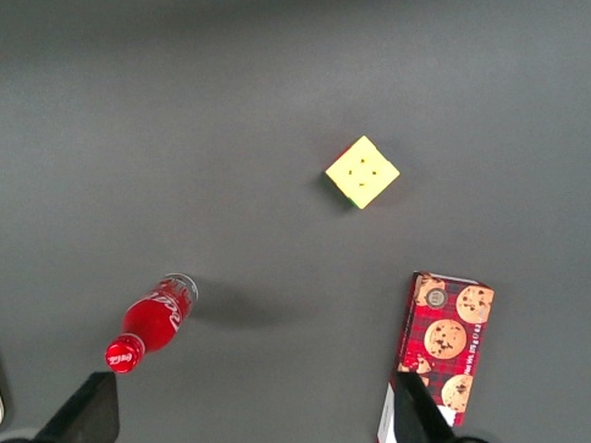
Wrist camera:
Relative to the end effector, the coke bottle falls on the left.
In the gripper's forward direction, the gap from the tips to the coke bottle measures 0.287 m.
